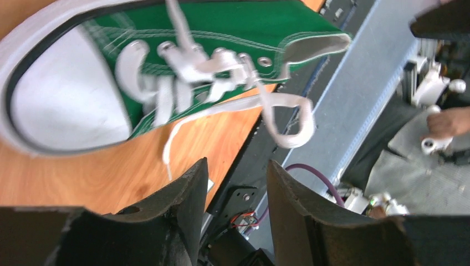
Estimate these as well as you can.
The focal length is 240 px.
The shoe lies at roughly 0.126 m from the camera.
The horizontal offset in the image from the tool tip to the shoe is 0.067 m to the left.
